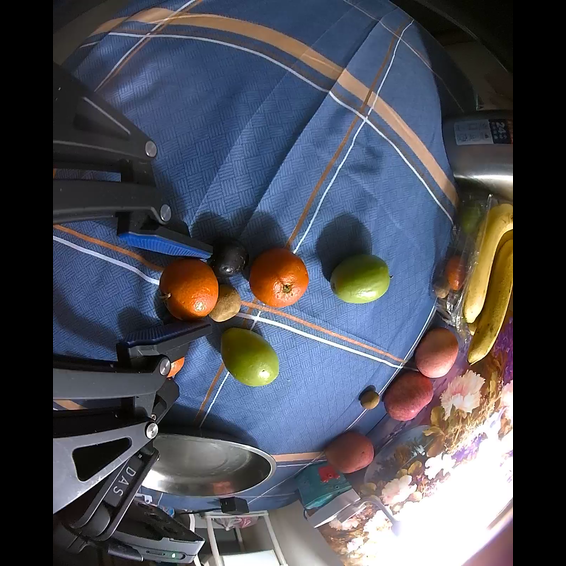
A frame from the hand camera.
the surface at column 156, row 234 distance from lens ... 7.1 cm
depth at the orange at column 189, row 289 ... 10.4 cm
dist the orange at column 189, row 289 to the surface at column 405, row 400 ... 30.0 cm
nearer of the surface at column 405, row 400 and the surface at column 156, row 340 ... the surface at column 156, row 340
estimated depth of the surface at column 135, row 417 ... 6.0 cm
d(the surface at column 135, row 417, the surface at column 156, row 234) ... 7.0 cm
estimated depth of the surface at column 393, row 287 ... 19.4 cm
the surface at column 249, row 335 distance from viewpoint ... 15.4 cm
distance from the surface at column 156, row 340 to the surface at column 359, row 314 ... 17.9 cm
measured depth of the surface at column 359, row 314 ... 19.3 cm
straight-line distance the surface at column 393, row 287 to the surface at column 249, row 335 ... 15.2 cm
